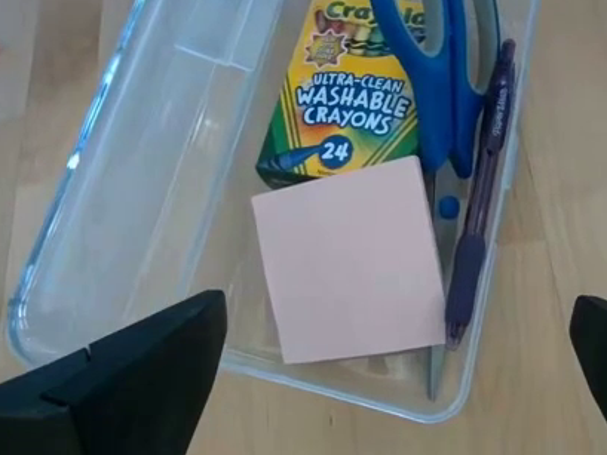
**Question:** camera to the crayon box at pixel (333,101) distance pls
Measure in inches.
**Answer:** 8.4 in

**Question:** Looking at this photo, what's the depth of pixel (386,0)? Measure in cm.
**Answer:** 17.6 cm

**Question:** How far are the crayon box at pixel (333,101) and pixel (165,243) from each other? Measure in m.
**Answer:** 0.116 m

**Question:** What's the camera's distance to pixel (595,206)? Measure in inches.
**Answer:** 8.0 in

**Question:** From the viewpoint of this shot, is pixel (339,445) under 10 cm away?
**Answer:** no

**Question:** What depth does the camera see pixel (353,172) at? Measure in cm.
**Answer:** 19.9 cm

